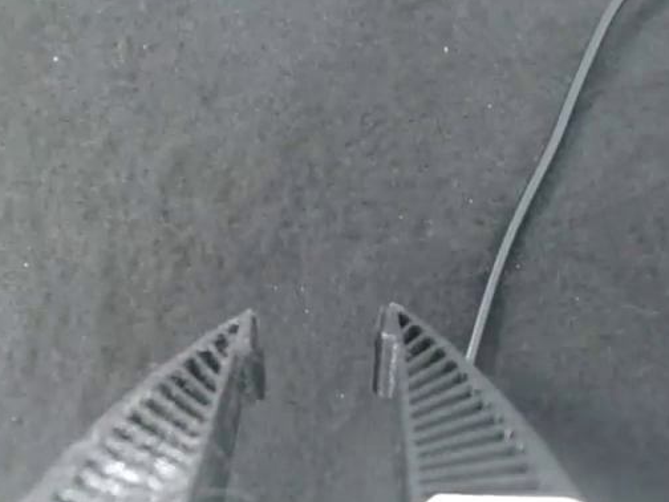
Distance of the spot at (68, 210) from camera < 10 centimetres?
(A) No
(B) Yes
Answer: A
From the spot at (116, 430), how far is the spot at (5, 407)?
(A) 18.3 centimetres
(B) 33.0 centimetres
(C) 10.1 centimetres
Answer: C
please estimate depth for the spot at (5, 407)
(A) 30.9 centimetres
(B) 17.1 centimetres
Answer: B
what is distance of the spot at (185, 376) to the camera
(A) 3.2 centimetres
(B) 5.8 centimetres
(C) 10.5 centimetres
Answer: C
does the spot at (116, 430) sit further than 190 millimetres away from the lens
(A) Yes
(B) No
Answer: B
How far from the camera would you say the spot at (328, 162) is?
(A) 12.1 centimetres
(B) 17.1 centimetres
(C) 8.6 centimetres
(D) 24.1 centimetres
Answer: B
